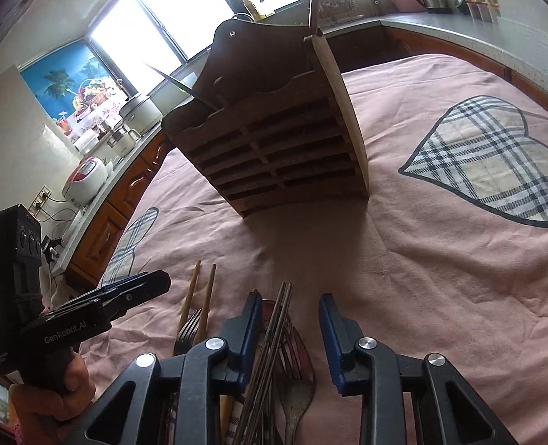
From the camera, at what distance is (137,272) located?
1.016ft

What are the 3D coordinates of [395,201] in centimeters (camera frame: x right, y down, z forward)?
(9.8, -1.8, 17.4)

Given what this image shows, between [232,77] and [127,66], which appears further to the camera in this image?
[127,66]

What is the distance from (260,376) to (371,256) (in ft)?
0.372

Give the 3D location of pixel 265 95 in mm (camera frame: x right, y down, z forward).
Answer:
(-7, -86, 143)

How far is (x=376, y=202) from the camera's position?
184mm

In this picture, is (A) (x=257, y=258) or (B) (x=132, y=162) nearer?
(A) (x=257, y=258)

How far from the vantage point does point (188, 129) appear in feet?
0.600

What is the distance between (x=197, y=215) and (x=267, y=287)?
0.182 m

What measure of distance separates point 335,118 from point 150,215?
0.400 metres

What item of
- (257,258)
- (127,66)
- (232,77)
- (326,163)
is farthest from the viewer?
(127,66)

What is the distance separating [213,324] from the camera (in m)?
0.184

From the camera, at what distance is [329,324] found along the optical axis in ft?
0.298

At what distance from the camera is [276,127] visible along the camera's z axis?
16.3cm

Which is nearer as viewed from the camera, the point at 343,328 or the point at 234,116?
the point at 343,328

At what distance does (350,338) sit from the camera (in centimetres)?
8.0

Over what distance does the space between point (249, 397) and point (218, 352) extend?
0.292ft

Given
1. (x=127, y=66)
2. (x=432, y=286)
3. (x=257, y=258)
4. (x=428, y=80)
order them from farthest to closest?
(x=127, y=66)
(x=428, y=80)
(x=257, y=258)
(x=432, y=286)

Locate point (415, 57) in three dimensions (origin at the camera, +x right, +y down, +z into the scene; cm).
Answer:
(29.2, -36.2, 34.3)

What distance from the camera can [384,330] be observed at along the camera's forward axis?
4.64 inches

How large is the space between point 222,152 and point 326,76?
4.32 inches

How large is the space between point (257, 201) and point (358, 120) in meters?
0.173

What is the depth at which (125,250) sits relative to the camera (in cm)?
39.3
